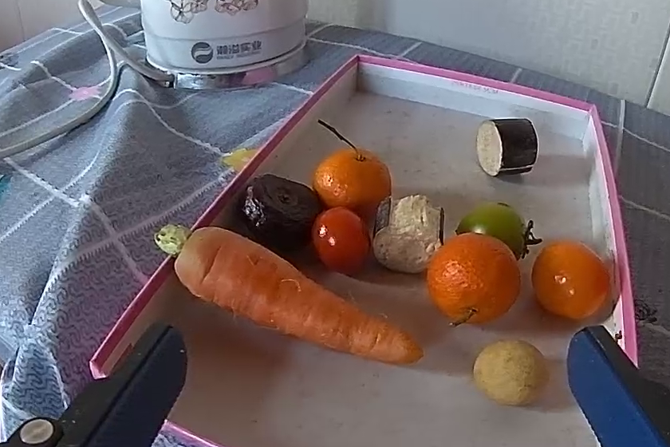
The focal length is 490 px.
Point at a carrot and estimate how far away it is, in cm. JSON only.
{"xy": [226, 270], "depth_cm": 17.4}
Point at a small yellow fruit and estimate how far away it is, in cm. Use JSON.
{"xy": [510, 370], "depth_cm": 16.4}
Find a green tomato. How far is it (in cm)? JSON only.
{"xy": [492, 219], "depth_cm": 22.3}
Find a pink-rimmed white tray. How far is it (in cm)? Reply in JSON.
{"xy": [400, 439], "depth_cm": 16.1}
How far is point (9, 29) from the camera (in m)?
0.868
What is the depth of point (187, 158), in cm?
28.7
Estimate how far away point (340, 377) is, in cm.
18.1
